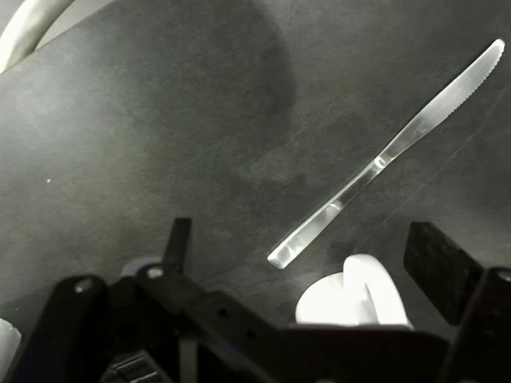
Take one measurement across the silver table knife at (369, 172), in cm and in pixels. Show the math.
Physical size ≈ 22.0 cm
Edge pixels: (272, 263), (503, 48)
Apparent size = √((503 − 272)² + (263 − 48)²) = 316 px
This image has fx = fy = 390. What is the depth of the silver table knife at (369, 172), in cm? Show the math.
Distance from the camera = focal length × physical size ÷ apparent size = 390 × 22.0 ÷ 316 = 27.2 cm
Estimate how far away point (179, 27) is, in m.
0.240
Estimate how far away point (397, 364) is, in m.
0.083
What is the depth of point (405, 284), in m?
0.338
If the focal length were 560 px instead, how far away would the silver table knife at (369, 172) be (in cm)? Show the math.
Distance from the camera = focal length × physical size ÷ apparent size = 560 × 22.0 ÷ 316 = 39.0 cm
